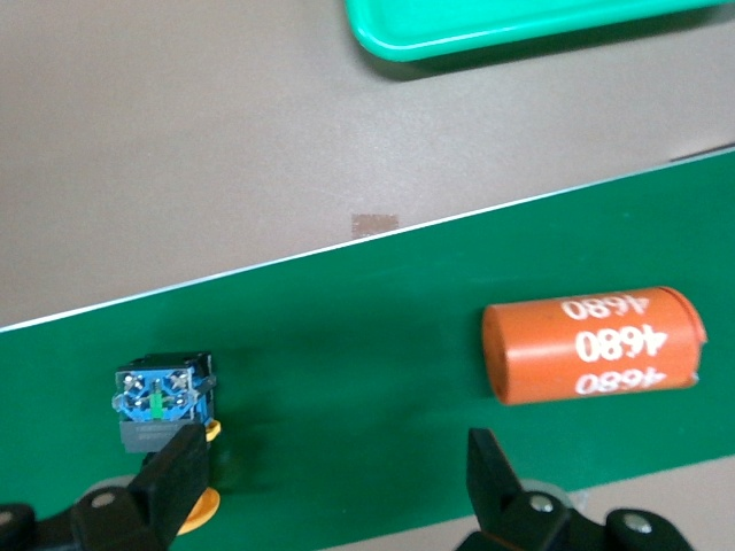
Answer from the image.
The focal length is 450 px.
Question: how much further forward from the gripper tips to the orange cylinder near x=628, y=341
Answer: 2.1 cm.

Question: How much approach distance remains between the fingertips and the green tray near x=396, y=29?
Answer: The green tray near x=396, y=29: 12.6 cm.

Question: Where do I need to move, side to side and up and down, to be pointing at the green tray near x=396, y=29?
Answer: That's 2.8 cm to the right and 19.6 cm up.

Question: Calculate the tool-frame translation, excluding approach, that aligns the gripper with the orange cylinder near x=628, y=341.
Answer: Jog 11.7 cm to the right and 3.1 cm up.

